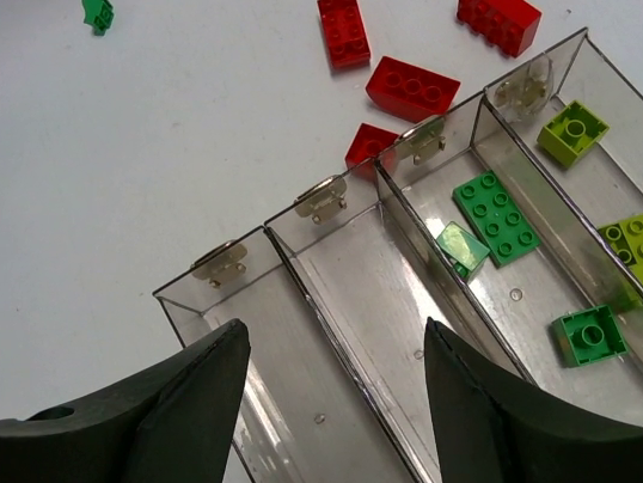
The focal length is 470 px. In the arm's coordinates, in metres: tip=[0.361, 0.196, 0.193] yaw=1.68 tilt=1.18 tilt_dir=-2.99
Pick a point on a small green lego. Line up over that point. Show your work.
Small green lego: pixel (574, 132)
Spot straight below the gripper: (369, 378)
Error right in the picture ≈ 0.147 m
Error up in the picture ≈ 0.169 m
Picture right, in the arm's axes = (cos(yaw), sin(yaw)) = (cos(1.68), sin(1.68)) = (-0.109, 0.994)
Picture up, in the arm's axes = (-sin(yaw), cos(yaw)) = (-0.994, -0.109)
Move = error right * picture right + error up * picture up = 0.147 * (-0.109, 0.994) + 0.169 * (-0.994, -0.109) = (-0.184, 0.128) m
New position = tip + move = (0.361, 0.196) + (-0.184, 0.128) = (0.177, 0.324) m
Length of the move = sqrt((-0.184)^2 + 0.128^2) = 0.224 m
Already lined up (within 0.02 m)? 0.224 >= 0.02, so no
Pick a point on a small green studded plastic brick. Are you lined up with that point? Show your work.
Small green studded plastic brick: pixel (483, 201)
Spot straight below the gripper: (369, 378)
Error right in the picture ≈ 0.081 m
Error up in the picture ≈ 0.120 m
Picture right, in the arm's axes = (cos(yaw), sin(yaw)) = (cos(1.68), sin(1.68)) = (-0.109, 0.994)
Picture up, in the arm's axes = (-sin(yaw), cos(yaw)) = (-0.994, -0.109)
Move = error right * picture right + error up * picture up = 0.081 * (-0.109, 0.994) + 0.120 * (-0.994, -0.109) = (-0.128, 0.067) m
New position = tip + move = (0.361, 0.196) + (-0.128, 0.067) = (0.233, 0.263) m
Length of the move = sqrt((-0.128)^2 + 0.067^2) = 0.144 m
Lined up (within 0.02 m)? 0.144 >= 0.02, so no
